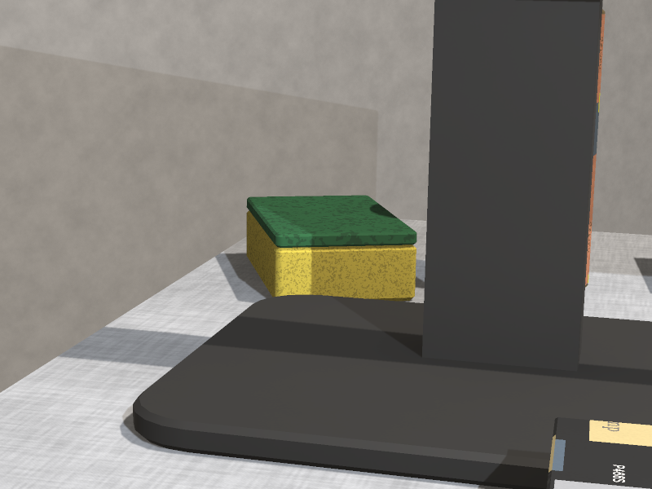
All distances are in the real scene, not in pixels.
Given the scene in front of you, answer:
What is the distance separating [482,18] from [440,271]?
3.52 inches

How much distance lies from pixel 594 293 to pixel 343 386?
0.701 feet

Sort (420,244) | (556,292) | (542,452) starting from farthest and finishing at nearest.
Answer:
(420,244) > (556,292) > (542,452)

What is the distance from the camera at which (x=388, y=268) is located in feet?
1.896

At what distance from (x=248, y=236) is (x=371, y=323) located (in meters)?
0.158

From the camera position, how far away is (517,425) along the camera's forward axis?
39.5 cm

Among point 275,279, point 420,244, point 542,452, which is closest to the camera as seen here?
point 542,452

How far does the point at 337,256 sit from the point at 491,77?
0.511 ft

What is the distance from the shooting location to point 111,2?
2.903 m

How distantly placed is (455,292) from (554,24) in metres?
0.099

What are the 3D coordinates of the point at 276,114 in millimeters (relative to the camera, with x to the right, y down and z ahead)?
(-121, -320, 3177)

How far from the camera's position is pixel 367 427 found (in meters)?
0.391

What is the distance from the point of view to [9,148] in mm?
2844

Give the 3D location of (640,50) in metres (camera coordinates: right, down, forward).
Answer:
(0.917, -0.565, 3.766)

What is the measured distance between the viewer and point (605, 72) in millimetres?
3710

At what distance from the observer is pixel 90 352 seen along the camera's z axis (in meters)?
0.497

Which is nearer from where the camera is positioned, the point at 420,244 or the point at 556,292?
the point at 556,292

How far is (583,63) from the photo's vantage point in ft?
1.413

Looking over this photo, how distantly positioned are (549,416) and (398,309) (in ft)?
0.442

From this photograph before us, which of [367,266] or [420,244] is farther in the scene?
[420,244]

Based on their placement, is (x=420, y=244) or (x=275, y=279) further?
(x=420, y=244)

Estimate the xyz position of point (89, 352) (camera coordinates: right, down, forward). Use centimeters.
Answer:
(-9.1, 4.2, 49.7)

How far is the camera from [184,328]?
532 mm
